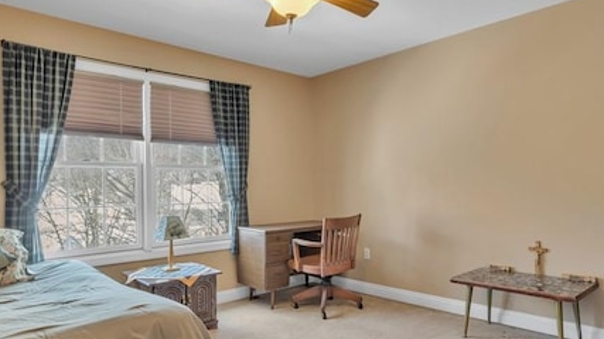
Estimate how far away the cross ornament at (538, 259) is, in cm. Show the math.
Edge pixels: (535, 240), (544, 275)
Physical size ≈ 26.9 cm
Apparent size = √((544 - 535)² + (275 - 240)²) = 36 px
Focal length ≈ 430 px
Distance from the camera = focal length × physical size / apparent size = 430 × 26.9 / 36 = 321.3 cm
